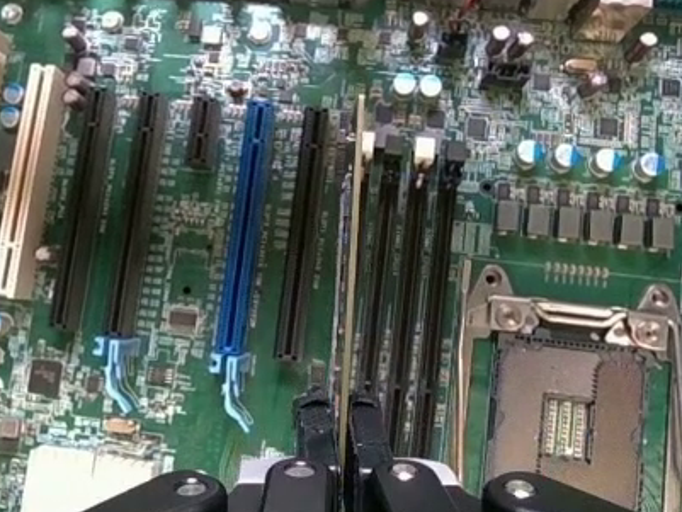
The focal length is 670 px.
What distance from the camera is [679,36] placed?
9.83 inches

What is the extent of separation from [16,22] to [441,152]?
173 millimetres

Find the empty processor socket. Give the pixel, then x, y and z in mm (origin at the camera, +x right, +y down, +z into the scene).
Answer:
(574, 402), at (78, 49, 235)

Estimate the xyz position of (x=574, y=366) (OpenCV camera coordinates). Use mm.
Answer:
(78, 37, 235)

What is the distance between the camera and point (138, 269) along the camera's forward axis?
0.780 feet

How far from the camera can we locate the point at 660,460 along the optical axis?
9.20 inches

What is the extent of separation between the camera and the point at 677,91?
0.25 metres

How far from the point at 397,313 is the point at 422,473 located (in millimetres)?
123

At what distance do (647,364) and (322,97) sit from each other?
0.15 m

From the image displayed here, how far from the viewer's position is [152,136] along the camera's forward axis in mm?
236

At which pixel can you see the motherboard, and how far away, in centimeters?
[184, 232], 24.3 centimeters

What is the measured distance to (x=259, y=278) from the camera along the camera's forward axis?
9.48 inches

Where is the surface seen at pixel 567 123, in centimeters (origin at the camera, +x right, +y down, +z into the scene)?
(8.1, -4.8, 24.6)

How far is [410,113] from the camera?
24.7cm

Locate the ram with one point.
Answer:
(351,242)

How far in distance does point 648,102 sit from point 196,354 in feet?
0.61

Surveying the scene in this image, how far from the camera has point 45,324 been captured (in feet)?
0.79
